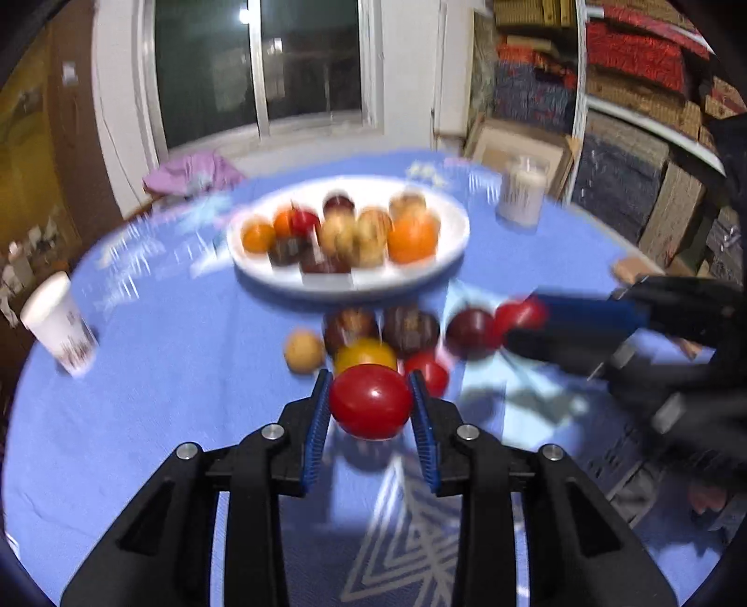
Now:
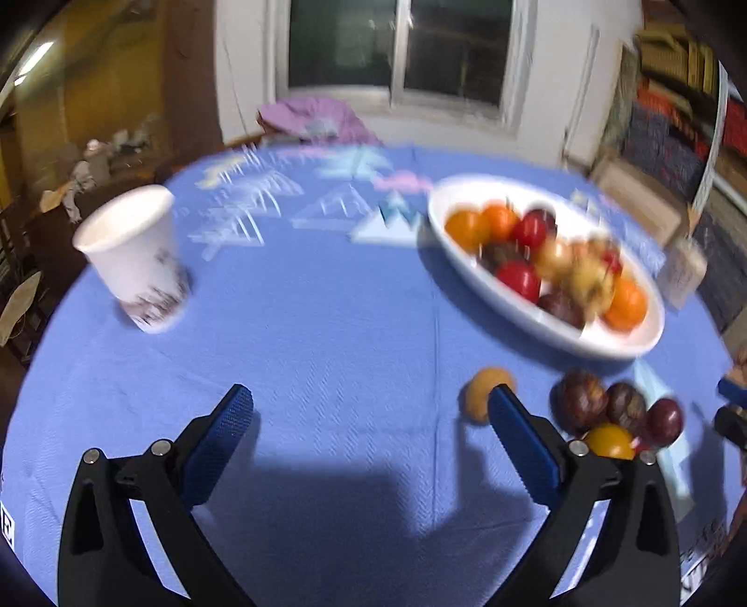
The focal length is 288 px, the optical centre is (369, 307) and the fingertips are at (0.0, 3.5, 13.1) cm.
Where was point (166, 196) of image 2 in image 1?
[67, 281]
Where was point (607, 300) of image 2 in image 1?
[379, 244]
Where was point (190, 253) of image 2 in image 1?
[95, 316]
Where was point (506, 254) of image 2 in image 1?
[282, 245]
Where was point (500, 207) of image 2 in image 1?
[285, 210]
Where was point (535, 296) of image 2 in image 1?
[310, 266]
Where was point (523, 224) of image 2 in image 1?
[293, 218]
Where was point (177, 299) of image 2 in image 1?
[87, 346]
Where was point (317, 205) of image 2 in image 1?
[173, 256]
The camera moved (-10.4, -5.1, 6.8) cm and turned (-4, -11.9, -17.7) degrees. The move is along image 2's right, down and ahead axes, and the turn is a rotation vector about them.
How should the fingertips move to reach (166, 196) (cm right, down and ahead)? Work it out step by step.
In image 1: (67, 281)
Lens distortion: too large to triangulate
Estimated depth: about 13.7 cm
Right of the camera: about -12.7 cm
Down from the camera: about -6.9 cm
Offset = (right, down, depth) - fingertips = (-12.7, -6.9, 13.7) - (0.0, 3.5, 13.1) = (-12.7, -10.4, 0.6) cm
If I closed now, would that point be between the fingertips? no
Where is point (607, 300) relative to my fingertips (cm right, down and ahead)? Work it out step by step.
In image 1: (379, 244)
Lens distortion: too large to triangulate
Estimated depth: about 15.4 cm
Right of the camera: about 17.2 cm
Down from the camera: about -0.5 cm
Offset = (right, down, depth) - fingertips = (17.2, -0.5, 15.4) - (0.0, 3.5, 13.1) = (17.2, -4.0, 2.3) cm
If I closed now, would that point be between the fingertips? no
